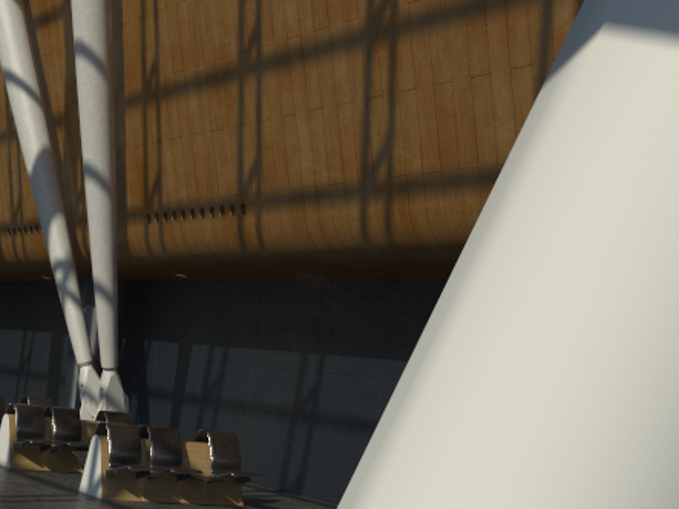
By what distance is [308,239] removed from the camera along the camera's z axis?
16089 millimetres

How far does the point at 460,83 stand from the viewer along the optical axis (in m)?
13.5

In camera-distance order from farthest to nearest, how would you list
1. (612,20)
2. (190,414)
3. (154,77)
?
(190,414)
(154,77)
(612,20)

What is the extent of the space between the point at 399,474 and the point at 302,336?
737 inches

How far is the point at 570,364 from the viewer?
444 millimetres

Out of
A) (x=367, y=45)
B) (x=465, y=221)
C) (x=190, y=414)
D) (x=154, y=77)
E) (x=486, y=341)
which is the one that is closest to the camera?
(x=486, y=341)

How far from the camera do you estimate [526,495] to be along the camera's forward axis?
1.40ft

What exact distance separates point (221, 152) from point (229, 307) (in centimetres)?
411

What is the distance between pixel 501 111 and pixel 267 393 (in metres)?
7.89

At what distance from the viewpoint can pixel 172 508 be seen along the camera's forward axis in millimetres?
15096

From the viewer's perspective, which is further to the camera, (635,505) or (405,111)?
(405,111)

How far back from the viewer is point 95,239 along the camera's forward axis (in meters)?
19.7

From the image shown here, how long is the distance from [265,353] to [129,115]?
398 cm

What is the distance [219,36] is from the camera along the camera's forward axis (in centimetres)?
1716

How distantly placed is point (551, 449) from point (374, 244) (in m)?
14.7

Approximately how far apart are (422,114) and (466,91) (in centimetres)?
73

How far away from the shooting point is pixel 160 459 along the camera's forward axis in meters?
15.6

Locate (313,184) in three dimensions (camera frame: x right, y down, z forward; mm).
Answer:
(-311, -797, 15789)

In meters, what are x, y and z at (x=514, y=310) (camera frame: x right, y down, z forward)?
(0.06, 0.02, 0.46)

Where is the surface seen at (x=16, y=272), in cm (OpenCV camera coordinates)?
(-614, 32, 2533)

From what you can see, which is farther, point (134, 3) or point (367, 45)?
point (134, 3)

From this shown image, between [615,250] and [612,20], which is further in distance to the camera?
[612,20]

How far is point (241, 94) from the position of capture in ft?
55.4
